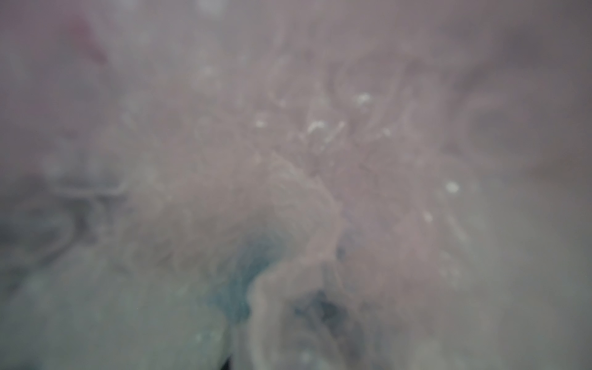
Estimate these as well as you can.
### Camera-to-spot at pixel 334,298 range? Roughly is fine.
7 inches

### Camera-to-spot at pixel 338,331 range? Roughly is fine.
3 inches

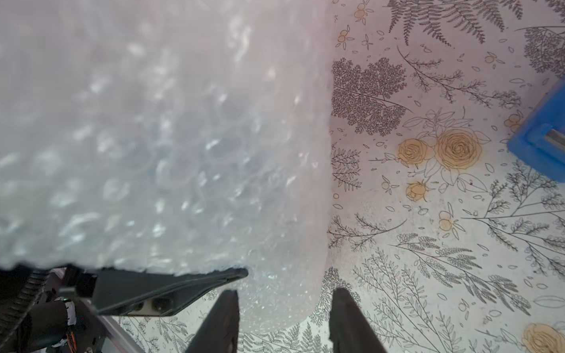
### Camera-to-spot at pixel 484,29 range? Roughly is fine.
11 inches

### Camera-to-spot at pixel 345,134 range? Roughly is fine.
13 inches

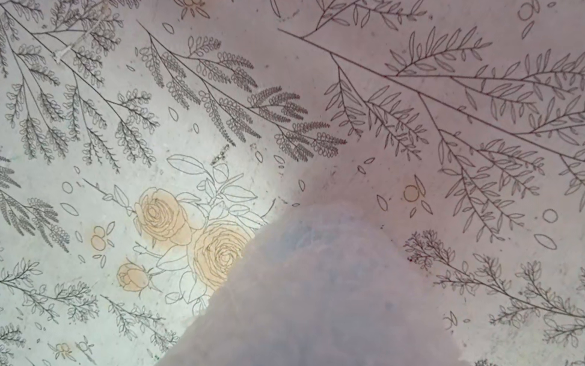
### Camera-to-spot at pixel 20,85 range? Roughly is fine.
9 inches

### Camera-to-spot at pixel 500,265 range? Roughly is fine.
7 inches

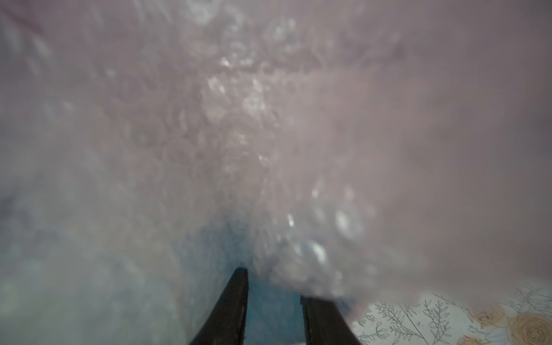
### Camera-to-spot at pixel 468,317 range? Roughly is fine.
8 inches

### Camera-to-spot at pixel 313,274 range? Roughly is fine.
6 inches

